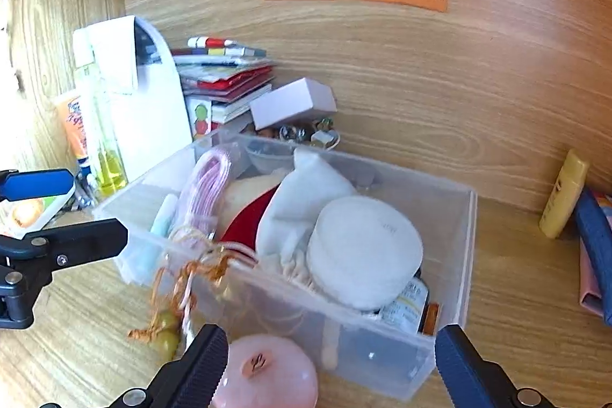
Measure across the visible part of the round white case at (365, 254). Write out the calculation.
True size ≈ 6.2 cm
Edges: (316, 221), (407, 283)
Size in pixels = √((407 - 316)² + (283 - 221)²) = 110 px
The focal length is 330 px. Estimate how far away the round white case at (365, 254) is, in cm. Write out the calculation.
Distance = focal length × true size / size in pixels = 330 × 6.2 / 110 = 18.6 cm
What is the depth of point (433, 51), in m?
0.298
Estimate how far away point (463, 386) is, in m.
0.083
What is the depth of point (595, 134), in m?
0.274
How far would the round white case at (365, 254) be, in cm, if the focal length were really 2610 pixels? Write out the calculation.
Distance = focal length × true size / size in pixels = 2610 × 6.2 / 110 = 147.1 cm
